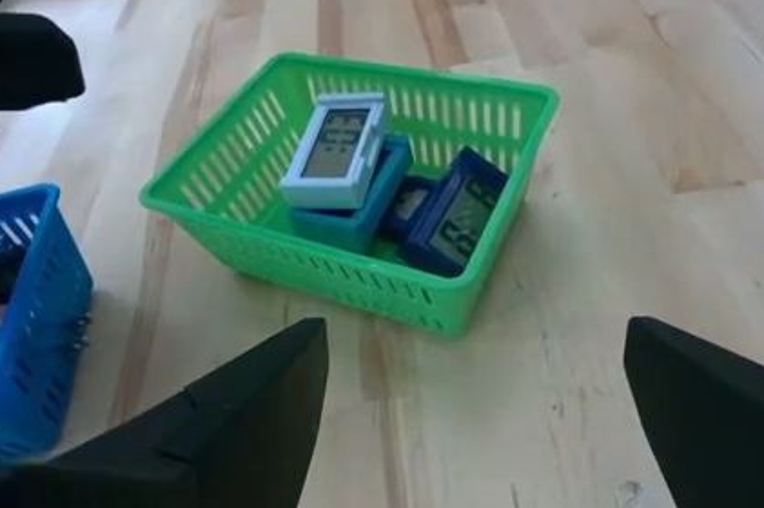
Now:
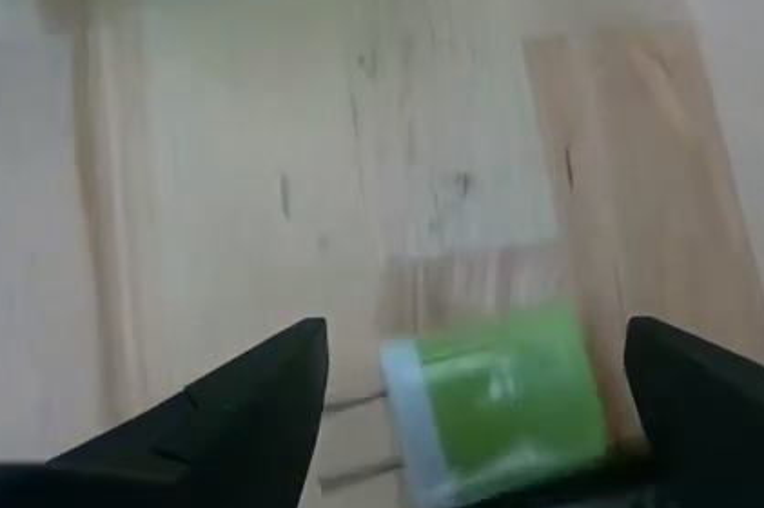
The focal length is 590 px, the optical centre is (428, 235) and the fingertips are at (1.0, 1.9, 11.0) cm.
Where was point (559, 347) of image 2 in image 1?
out of view
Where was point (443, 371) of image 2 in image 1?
out of view
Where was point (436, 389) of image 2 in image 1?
out of view
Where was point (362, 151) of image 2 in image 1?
[562, 468]
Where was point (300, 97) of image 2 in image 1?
[518, 433]
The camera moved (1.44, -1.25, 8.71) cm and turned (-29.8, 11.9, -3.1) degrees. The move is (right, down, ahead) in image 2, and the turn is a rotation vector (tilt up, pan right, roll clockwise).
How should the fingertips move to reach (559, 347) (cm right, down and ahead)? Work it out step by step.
Match in image 1: out of view, so can't triangulate
Depth ≈ 9.9 cm
Right of the camera = (x - centre x) · depth / focal length = (559 - 428) · 9.9 / 590 = 2.2 cm
Down from the camera = (y - centre y) · depth / focal length = (347 - 235) · 9.9 / 590 = 1.9 cm
Offset = (right, down, depth) - fingertips = (2.2, 1.9, 9.9) - (1.0, 1.9, 11.0) = (1.2, 0.0, -1.1) cm
If I closed now, would that point be between the fingertips? yes
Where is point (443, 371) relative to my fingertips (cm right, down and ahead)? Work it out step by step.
Match in image 1: out of view, so can't triangulate
Depth ≈ 9.5 cm
Right of the camera = (x - centre x) · depth / focal length = (443 - 428) · 9.5 / 590 = 0.2 cm
Down from the camera = (y - centre y) · depth / focal length = (371 - 235) · 9.5 / 590 = 2.2 cm
Offset = (right, down, depth) - fingertips = (0.2, 2.2, 9.5) - (1.0, 1.9, 11.0) = (-0.8, 0.3, -1.5) cm
If I closed now, would that point be between the fingertips? yes
